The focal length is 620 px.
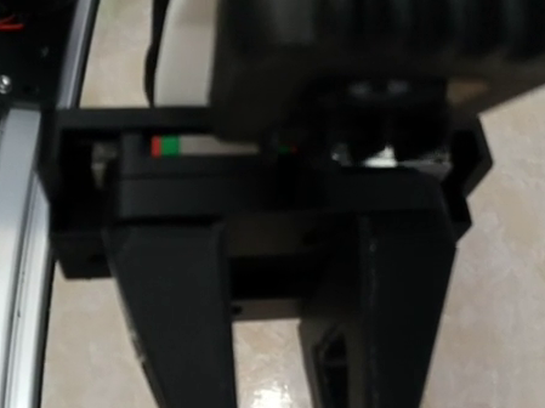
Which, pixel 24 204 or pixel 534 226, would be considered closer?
pixel 24 204

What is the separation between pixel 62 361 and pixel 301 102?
31.9 centimetres

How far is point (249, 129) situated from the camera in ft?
0.269

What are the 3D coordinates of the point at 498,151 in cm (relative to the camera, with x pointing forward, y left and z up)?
(48.5, -18.4, 4.4)

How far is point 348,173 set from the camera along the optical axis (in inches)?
4.91

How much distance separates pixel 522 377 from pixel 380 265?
34.7 centimetres

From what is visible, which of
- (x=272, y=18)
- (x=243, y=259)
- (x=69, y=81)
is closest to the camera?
(x=272, y=18)

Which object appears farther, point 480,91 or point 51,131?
point 51,131

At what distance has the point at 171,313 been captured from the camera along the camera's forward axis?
10.9 centimetres

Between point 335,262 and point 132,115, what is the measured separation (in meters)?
0.053

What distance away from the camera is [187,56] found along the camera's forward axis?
4.49 inches

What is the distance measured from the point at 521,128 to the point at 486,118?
35 mm

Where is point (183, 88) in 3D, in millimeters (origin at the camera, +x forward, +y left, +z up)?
(123, 18, 23)

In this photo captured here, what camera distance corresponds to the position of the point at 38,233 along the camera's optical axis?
0.371 m

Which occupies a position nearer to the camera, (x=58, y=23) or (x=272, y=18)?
(x=272, y=18)

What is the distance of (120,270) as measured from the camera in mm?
109

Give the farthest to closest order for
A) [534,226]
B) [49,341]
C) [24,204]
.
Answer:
1. [534,226]
2. [24,204]
3. [49,341]

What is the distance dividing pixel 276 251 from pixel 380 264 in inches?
1.00

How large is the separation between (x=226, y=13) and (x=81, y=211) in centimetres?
8.8

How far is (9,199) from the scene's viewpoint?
14.75 inches

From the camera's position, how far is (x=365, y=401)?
11.3 cm

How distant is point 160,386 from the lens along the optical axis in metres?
0.107

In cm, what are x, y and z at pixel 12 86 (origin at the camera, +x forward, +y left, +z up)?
(39.8, 17.4, 7.9)
